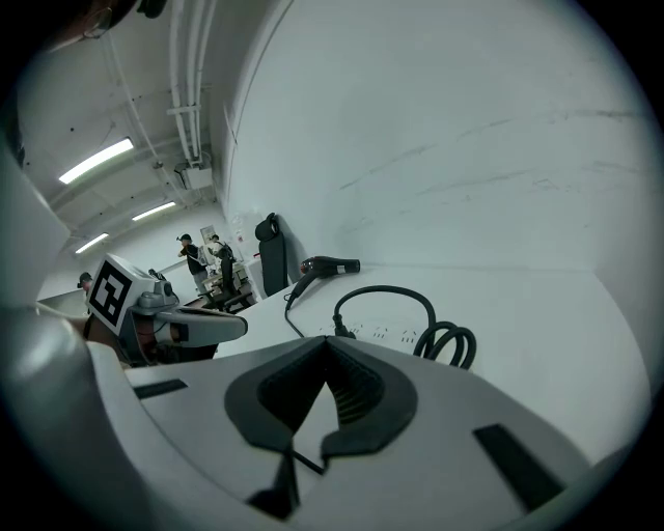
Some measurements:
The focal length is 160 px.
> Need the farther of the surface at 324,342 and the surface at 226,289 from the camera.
The surface at 226,289.
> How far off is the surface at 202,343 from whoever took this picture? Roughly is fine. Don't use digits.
Fourteen centimetres.
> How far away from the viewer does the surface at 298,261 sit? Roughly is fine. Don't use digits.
One hundred thirteen centimetres.
